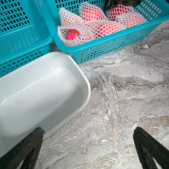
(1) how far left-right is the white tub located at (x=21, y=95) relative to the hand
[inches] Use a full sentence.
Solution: The left/right displacement of the white tub located at (x=21, y=95) relative to the tool tip is 7 in left.
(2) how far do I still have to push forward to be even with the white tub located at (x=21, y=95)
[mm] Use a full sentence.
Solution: The forward offset of the white tub located at (x=21, y=95) from the gripper's fingertips along the approach axis is 153 mm.
